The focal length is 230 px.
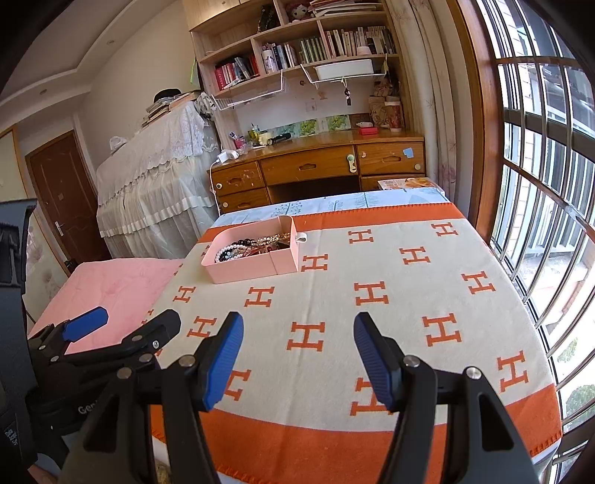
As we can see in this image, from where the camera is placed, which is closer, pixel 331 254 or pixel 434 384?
pixel 434 384

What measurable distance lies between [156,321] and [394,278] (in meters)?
0.31

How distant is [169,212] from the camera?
130.9 centimetres

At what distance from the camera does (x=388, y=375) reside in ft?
0.23

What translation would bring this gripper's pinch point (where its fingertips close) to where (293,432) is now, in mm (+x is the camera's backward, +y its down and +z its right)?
(-52, 142, -6)

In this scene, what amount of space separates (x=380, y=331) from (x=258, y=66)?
1.47 m

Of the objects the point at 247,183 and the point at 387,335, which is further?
the point at 247,183

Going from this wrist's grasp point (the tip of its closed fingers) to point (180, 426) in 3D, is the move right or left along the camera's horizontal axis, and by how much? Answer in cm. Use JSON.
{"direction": "left", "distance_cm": 3.5}

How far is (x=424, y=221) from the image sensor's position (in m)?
0.42

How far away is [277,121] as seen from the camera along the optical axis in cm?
141.6

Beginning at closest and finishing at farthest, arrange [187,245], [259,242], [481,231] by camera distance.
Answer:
[259,242]
[481,231]
[187,245]

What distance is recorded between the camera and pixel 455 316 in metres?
0.23

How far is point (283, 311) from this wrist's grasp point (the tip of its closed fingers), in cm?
20.0

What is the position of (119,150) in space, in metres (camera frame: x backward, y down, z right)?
(-1.378, -0.936, -1.583)

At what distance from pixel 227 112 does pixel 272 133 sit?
0.37 meters

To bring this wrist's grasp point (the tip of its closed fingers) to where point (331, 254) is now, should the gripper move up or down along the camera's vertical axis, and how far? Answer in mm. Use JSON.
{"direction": "up", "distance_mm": 41}

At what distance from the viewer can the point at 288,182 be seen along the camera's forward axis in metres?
1.14

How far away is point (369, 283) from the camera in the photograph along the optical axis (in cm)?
32.5

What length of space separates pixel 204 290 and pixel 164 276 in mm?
460

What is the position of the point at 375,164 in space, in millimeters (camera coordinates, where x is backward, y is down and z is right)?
(-975, -438, 365)

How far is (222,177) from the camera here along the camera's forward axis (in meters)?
1.19

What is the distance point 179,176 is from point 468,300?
4.711 feet

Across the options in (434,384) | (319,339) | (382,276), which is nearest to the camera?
(434,384)

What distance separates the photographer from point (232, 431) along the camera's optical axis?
0.19m

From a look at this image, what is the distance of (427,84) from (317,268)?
3.165ft

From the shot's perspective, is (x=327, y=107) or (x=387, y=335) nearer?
(x=387, y=335)

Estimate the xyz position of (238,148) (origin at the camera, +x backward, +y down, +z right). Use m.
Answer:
(-1.437, -0.759, -0.420)
